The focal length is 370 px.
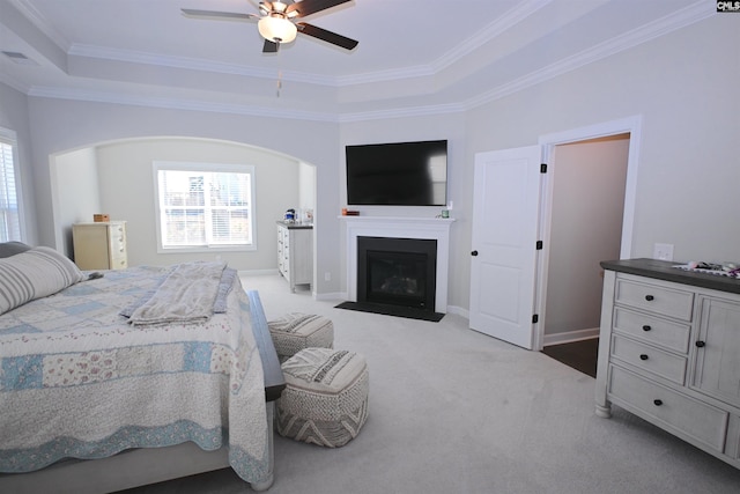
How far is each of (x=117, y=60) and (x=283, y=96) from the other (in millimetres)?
1640

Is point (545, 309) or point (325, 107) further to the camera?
point (325, 107)

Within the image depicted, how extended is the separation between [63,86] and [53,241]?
5.38 feet

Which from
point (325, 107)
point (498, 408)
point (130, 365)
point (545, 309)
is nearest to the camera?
point (130, 365)

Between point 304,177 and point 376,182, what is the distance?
2.34m

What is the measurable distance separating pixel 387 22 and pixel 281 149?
2344 millimetres

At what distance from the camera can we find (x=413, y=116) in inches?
185

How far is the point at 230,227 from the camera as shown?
6.88 metres

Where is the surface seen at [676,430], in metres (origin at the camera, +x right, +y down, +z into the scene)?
(1.66, 0.99, 2.01)

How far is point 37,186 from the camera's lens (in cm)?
396

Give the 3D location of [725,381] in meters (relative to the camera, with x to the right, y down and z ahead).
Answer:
(1.72, 0.65, 1.81)

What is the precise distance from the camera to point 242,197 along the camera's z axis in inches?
270

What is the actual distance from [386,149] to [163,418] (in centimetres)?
386

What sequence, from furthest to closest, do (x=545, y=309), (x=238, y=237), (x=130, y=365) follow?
1. (x=238, y=237)
2. (x=545, y=309)
3. (x=130, y=365)

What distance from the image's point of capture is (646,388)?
2162 millimetres

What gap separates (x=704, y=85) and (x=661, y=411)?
1943 mm

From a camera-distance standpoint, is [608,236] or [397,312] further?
[397,312]

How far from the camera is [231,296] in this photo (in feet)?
7.55

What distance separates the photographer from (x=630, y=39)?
104 inches

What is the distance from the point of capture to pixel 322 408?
2.08 metres

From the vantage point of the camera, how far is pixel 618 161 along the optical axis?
147 inches

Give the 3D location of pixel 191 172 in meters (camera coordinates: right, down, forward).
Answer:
(-3.13, -1.30, 6.54)

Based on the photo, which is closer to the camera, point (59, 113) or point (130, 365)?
point (130, 365)
